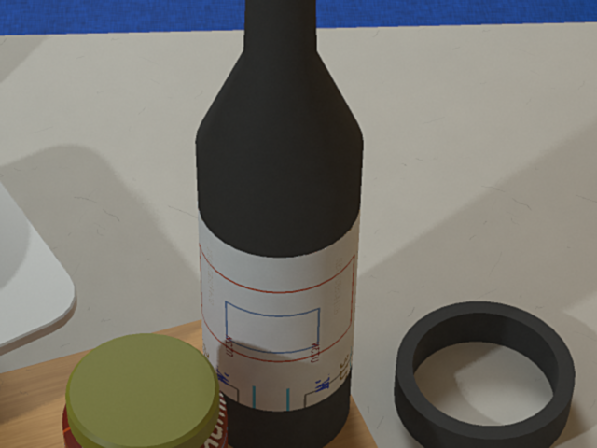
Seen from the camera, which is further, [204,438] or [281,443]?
[281,443]

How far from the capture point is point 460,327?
957mm

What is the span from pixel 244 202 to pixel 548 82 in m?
0.390

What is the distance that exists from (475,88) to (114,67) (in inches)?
8.93

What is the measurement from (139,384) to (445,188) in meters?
0.321

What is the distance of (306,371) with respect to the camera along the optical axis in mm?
863

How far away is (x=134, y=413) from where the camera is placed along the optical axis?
77.5 centimetres

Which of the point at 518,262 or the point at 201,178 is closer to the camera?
the point at 201,178

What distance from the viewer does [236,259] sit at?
31.91 inches

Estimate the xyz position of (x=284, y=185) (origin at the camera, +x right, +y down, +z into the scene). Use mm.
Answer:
(-6, -17, 774)

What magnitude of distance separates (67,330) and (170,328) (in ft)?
0.183

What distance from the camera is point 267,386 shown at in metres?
0.868

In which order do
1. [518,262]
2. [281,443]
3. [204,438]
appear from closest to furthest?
[204,438]
[281,443]
[518,262]

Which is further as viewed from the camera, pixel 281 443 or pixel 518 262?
pixel 518 262

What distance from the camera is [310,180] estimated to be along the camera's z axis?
0.776m

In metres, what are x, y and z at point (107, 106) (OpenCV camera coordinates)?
(-0.117, -0.072, 1.097)

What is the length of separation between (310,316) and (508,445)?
0.446 ft

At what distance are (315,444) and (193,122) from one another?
10.23 inches

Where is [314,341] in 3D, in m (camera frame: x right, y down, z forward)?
(0.008, 0.056, 0.850)

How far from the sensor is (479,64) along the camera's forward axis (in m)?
1.129

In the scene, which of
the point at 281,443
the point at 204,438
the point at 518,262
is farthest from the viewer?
the point at 518,262

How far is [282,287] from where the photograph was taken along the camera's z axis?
32.15 inches

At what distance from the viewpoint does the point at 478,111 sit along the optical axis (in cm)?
109.8
